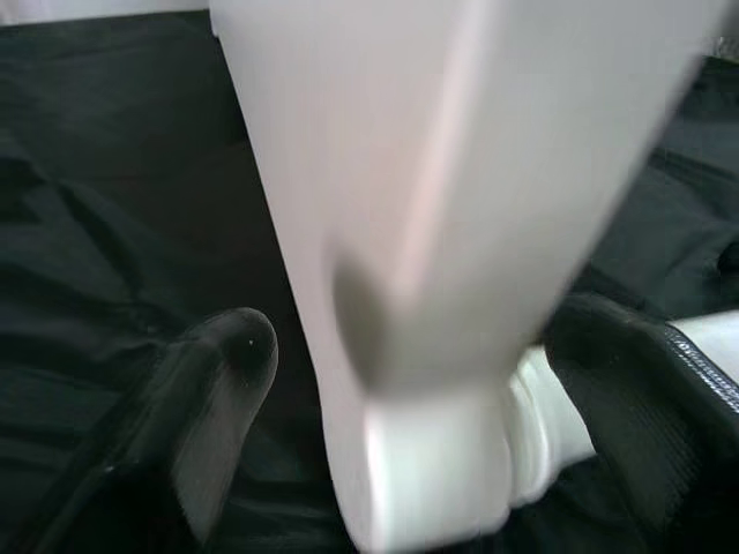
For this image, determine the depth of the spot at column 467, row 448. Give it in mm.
106 millimetres
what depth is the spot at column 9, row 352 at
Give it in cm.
19.4 centimetres
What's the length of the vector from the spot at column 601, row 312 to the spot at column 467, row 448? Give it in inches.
1.7 inches
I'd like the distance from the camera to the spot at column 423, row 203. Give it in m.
0.071 metres
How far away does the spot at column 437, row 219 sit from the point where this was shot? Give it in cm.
7.2 centimetres
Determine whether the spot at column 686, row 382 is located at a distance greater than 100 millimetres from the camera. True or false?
false
